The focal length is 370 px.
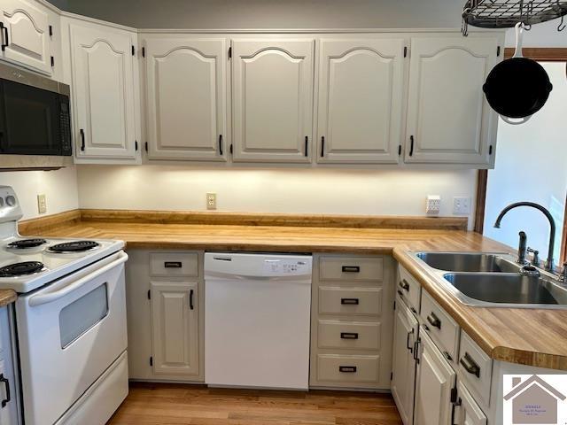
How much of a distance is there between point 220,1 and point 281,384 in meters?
2.46

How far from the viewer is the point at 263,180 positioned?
2.56 metres

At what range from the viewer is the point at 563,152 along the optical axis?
304cm

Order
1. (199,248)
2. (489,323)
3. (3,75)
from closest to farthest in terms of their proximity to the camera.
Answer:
(489,323), (3,75), (199,248)

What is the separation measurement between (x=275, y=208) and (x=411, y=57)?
4.19ft

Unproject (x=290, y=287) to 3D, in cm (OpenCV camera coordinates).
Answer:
(4, 42, 204)

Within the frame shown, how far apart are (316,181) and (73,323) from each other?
1649mm

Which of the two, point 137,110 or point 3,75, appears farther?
point 137,110

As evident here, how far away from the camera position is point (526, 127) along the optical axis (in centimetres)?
307

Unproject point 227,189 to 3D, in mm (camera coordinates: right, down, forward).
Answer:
(-397, -166, 2580)

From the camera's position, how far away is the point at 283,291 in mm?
2041

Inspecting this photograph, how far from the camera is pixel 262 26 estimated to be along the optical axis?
2459 millimetres

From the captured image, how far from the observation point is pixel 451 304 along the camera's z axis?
119cm

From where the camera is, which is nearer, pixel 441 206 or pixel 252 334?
pixel 252 334

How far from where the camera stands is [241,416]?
77.4 inches

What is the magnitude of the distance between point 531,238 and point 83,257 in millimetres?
3504

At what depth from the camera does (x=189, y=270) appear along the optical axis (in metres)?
2.07

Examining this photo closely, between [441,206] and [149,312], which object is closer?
[149,312]

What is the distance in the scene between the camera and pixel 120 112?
2223 millimetres

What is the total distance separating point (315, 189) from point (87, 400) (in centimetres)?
175

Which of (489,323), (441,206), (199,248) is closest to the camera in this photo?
(489,323)

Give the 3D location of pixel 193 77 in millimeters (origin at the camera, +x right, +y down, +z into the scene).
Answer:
(-547, -821, 2223)

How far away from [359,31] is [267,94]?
0.65 m
